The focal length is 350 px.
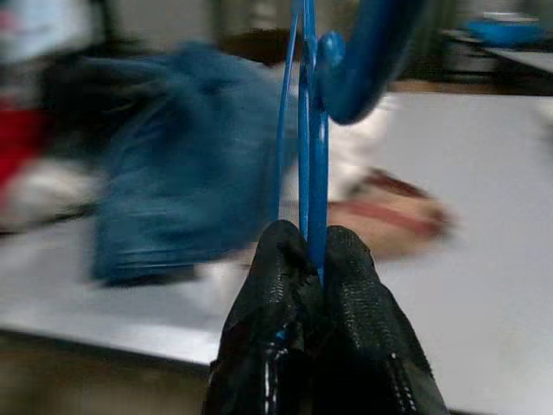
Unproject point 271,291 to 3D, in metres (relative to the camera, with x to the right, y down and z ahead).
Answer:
(-0.001, 0.016, 0.064)

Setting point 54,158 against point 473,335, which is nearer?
point 473,335

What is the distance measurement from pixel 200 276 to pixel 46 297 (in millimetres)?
105

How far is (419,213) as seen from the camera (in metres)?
0.280

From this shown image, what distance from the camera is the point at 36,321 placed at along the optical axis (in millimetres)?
221

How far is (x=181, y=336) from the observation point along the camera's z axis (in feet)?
0.690

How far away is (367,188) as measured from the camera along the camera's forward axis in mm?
307

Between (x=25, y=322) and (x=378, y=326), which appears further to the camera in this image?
(x=25, y=322)

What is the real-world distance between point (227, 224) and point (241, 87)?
146 mm

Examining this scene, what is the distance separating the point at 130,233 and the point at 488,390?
229 millimetres

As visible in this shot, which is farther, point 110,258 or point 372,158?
point 372,158

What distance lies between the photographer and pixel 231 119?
0.272m

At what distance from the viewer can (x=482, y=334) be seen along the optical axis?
0.213 metres

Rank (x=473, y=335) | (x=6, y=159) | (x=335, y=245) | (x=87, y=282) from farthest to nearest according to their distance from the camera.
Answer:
(x=6, y=159) → (x=87, y=282) → (x=473, y=335) → (x=335, y=245)

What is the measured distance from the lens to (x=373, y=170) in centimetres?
33.4

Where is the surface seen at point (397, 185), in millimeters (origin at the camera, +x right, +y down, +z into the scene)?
(109, -18, 314)

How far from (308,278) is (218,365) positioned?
0.023m

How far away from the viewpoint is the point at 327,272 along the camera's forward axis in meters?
0.075

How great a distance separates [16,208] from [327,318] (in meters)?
0.331

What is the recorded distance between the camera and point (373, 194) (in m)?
0.297

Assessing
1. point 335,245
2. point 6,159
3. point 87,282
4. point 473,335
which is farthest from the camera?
point 6,159

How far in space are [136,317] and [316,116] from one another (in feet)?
0.646

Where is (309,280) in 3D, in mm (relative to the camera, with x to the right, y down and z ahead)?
(7, 15, 71)
